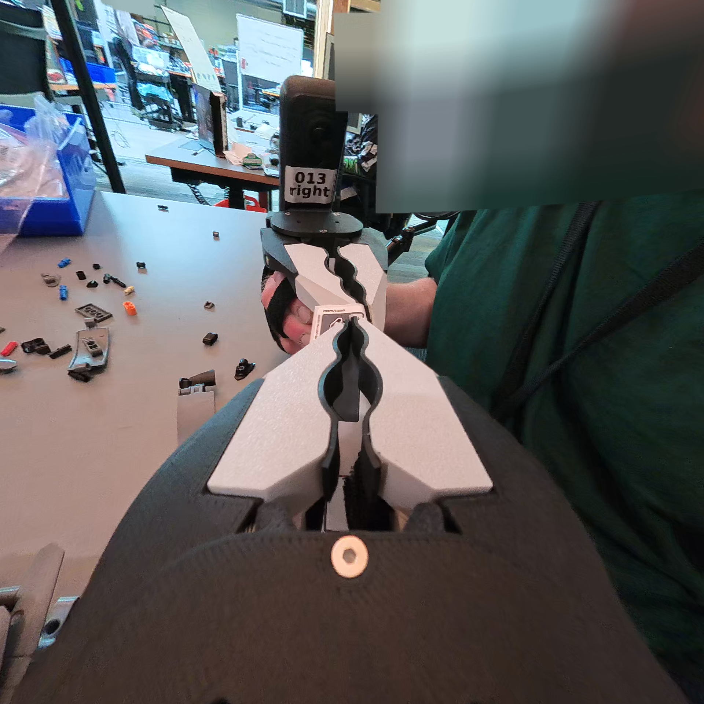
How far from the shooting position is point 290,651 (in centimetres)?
4.0

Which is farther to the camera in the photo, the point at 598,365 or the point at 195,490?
the point at 598,365

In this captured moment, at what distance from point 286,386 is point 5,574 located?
7.84 inches

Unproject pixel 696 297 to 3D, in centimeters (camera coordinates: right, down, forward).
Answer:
(19.4, -3.1, 16.6)

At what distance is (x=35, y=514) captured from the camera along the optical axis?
6.81 inches

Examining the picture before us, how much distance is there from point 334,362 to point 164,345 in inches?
10.13

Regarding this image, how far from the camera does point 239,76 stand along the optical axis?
4.45m

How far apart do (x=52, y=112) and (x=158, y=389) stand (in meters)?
0.42

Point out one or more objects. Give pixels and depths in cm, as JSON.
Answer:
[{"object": "grey curved panel", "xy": [89, 347], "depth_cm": 26.0}, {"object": "grey flat panel", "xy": [196, 404], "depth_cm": 21.0}, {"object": "blue bin", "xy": [45, 183], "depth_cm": 36.9}]

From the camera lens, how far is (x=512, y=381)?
24.6 cm

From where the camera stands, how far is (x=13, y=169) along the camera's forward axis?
1.227 feet

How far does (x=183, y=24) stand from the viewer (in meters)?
1.53

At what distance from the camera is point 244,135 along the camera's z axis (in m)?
2.09

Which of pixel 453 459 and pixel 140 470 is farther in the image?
pixel 140 470

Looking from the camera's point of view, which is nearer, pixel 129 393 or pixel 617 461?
pixel 617 461

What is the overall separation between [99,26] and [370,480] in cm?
700.6

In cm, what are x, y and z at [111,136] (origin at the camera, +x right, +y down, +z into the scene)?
(-290.7, -261.0, 357.2)

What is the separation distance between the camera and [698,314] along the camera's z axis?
0.16 metres
